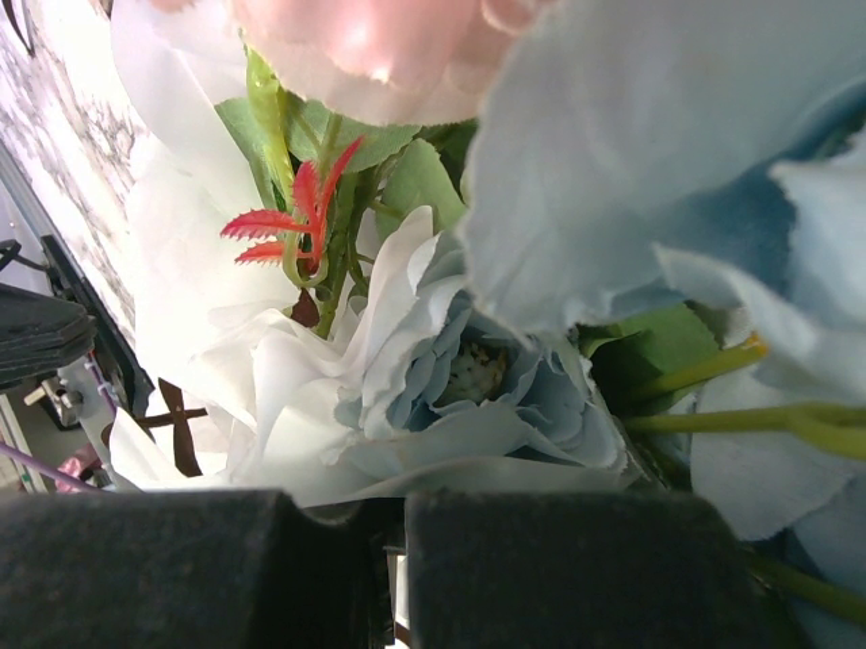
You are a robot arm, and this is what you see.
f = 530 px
* **fingertips to the pink artificial rose at x=383, y=61 (inches):** 4.4
